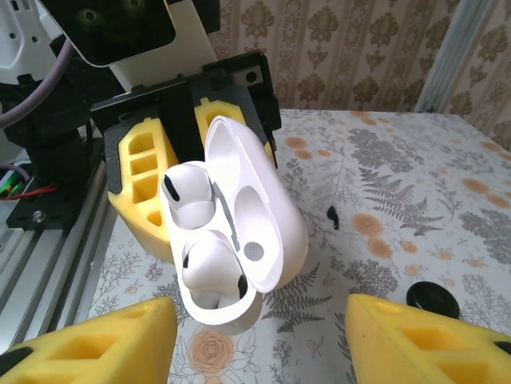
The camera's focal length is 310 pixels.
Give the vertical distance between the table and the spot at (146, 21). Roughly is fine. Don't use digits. two hundred fifty-three millimetres
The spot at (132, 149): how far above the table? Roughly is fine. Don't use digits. two hundred seven millimetres
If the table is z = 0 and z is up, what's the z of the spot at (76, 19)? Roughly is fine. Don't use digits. two hundred fifty-three millimetres
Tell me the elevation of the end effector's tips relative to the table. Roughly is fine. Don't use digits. one hundred ninety-five millimetres
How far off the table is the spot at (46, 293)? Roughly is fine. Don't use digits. zero millimetres
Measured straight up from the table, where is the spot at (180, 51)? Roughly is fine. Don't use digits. two hundred thirty-five millimetres
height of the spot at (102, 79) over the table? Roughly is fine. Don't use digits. one hundred ninety-one millimetres
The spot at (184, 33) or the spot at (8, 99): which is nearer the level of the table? the spot at (8, 99)
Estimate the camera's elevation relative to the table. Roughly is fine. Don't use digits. two hundred eighty-one millimetres
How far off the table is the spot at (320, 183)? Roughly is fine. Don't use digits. zero millimetres
